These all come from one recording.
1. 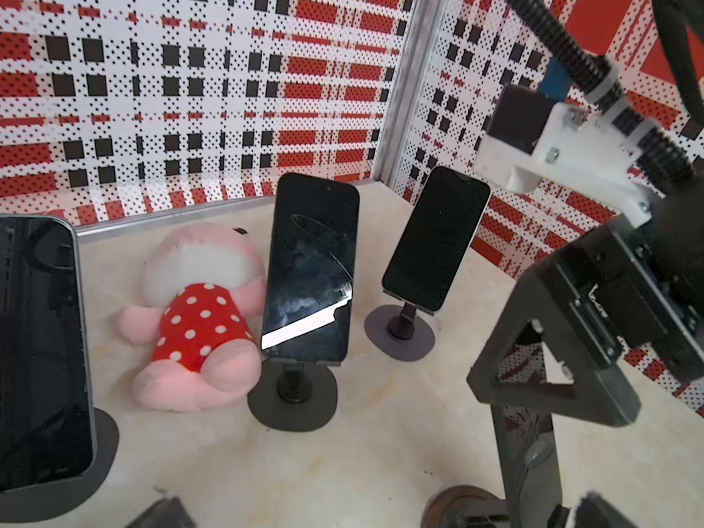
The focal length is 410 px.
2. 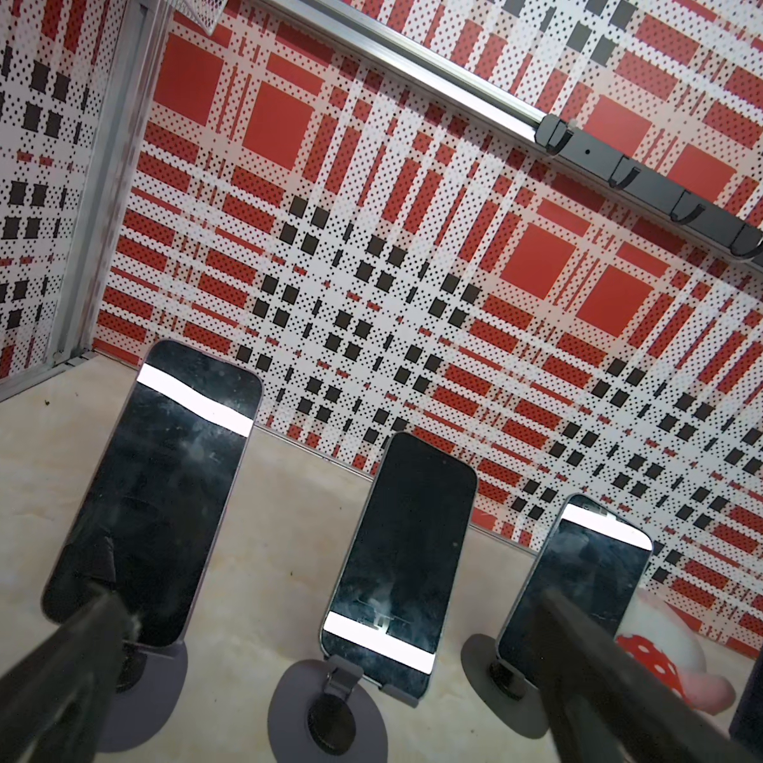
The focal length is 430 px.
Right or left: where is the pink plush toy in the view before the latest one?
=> Left.
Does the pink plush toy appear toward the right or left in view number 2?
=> Right.
